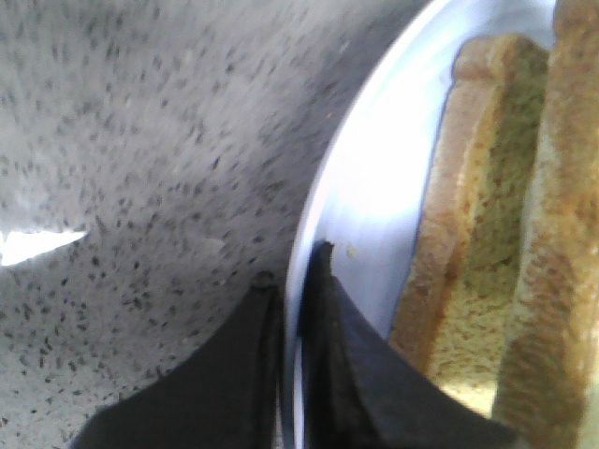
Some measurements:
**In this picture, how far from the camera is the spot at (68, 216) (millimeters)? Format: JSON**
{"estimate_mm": 125}

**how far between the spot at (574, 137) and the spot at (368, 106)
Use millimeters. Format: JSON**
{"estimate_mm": 52}

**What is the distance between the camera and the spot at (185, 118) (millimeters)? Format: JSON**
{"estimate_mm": 131}

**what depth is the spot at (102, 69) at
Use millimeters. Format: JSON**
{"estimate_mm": 123}

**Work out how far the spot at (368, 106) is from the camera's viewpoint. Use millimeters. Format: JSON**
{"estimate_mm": 132}

